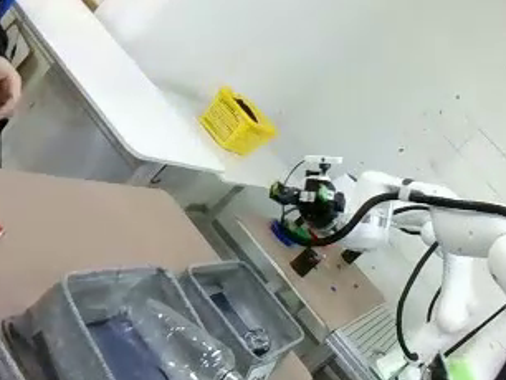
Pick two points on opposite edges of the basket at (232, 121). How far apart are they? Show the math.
Physical size ≈ 29.4 cm
Edge pixels: (213, 101), (258, 146)
Size in the image = √((258 − 213)² + (146 − 101)²) = 64 px
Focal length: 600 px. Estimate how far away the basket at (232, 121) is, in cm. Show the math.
Distance = focal length × physical size ÷ size in the image = 600 × 29.4 ÷ 64 = 275.6 cm
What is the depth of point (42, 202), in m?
1.02
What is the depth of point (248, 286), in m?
1.30
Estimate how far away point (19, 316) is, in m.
0.74
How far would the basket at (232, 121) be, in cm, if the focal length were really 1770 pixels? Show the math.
Distance = focal length × physical size ÷ size in the image = 1770 × 29.4 ÷ 64 = 813.1 cm
